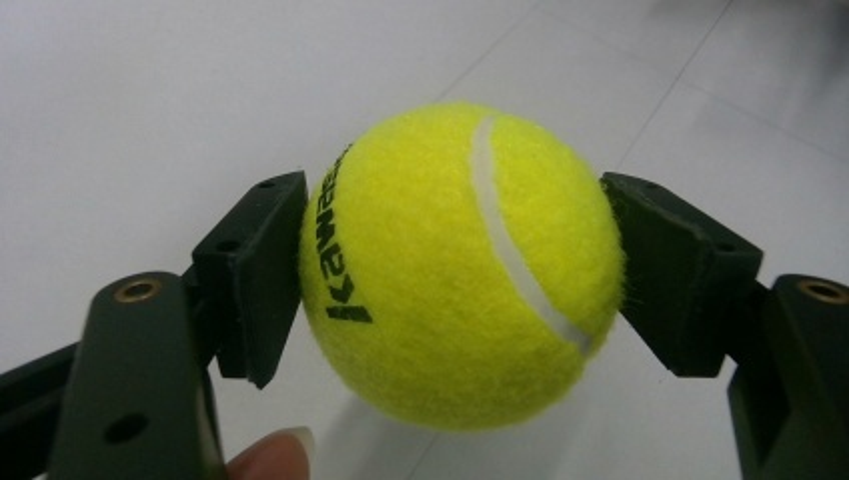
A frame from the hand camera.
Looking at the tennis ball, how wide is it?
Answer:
~2.5in
